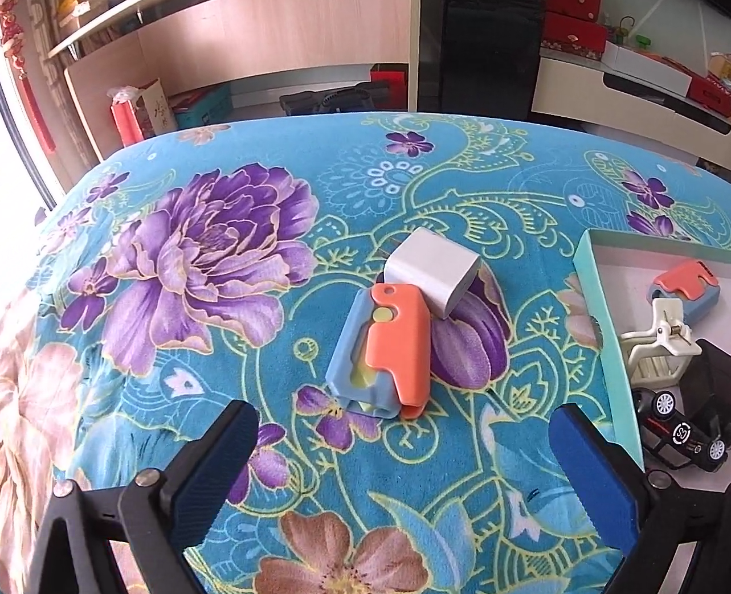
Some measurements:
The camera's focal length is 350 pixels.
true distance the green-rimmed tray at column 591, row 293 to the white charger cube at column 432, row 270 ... 0.099 m
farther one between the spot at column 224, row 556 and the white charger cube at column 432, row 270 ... the white charger cube at column 432, row 270
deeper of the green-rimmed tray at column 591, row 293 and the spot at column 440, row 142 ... the spot at column 440, row 142
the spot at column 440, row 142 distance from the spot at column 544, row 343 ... 0.210 m
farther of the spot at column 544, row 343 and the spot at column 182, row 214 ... the spot at column 182, row 214
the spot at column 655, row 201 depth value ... 0.243 m
